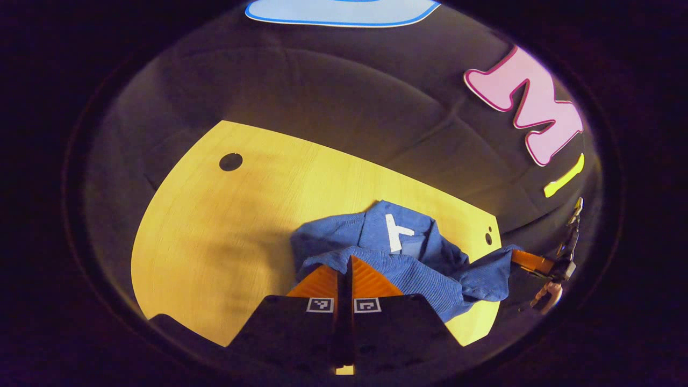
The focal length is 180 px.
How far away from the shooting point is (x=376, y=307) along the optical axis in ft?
0.219

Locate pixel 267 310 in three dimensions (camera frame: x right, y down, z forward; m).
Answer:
(-0.037, 0.062, 0.061)

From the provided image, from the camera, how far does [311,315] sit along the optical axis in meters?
0.062

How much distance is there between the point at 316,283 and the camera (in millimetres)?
99

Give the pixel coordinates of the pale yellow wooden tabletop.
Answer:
[226, 231]

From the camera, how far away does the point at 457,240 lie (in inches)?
17.73

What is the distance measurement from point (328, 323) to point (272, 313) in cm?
2.7

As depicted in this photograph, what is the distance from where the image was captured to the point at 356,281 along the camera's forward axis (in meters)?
0.099

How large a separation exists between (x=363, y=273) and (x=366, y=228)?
232 millimetres

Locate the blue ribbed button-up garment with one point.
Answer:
(408, 258)

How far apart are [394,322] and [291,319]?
0.151 feet

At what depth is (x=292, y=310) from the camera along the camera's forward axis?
6.4 cm

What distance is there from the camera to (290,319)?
0.057 meters

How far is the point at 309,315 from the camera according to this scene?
6.1cm

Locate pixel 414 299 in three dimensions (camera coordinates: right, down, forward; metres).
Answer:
(0.038, 0.061, 0.072)
